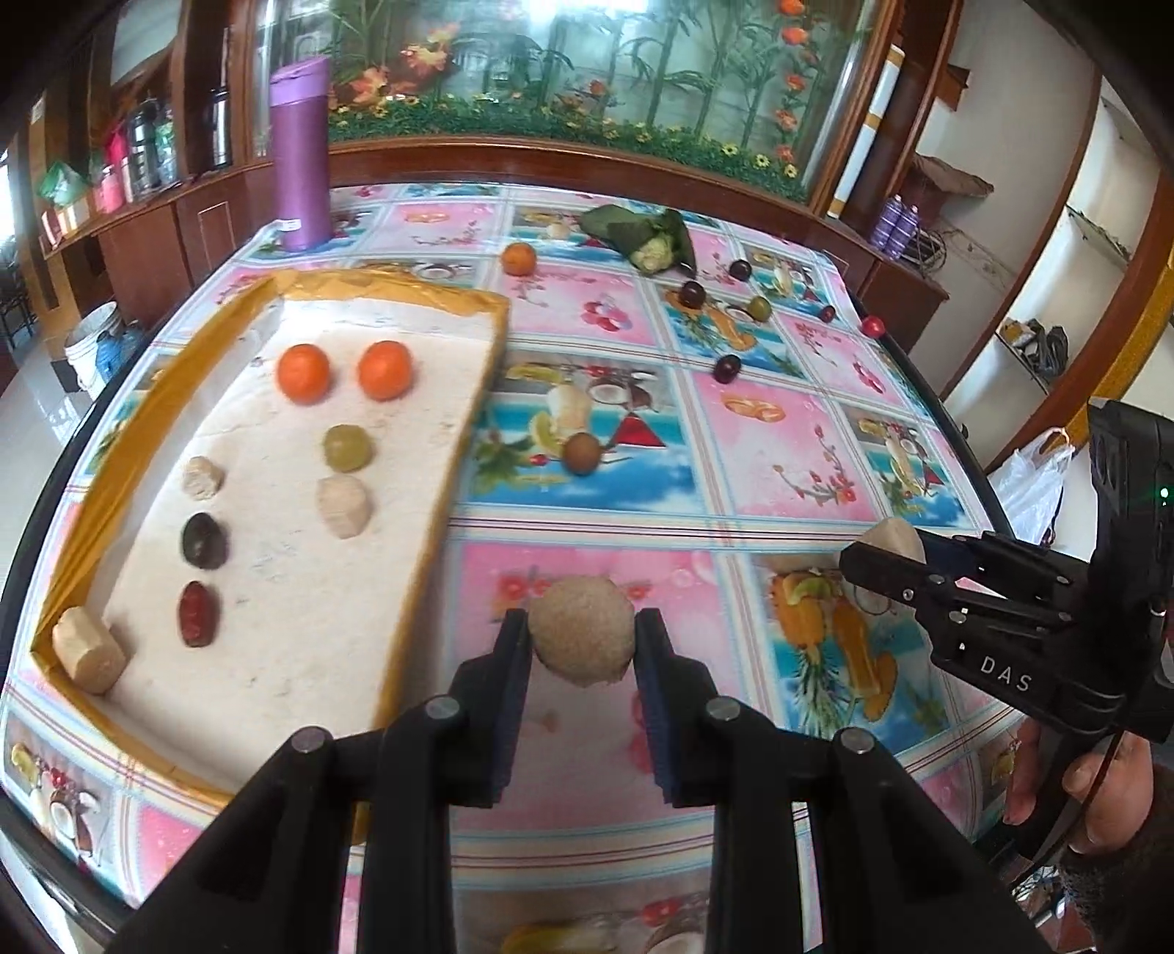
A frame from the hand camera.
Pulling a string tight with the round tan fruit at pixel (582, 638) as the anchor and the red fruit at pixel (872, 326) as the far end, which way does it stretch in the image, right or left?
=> right
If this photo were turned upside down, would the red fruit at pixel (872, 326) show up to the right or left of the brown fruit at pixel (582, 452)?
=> left
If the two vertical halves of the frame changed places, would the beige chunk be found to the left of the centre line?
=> yes
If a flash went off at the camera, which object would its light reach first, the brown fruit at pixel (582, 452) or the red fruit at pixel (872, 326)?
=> the brown fruit
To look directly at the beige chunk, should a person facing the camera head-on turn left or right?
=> left
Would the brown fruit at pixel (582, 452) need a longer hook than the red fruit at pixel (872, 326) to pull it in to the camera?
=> no
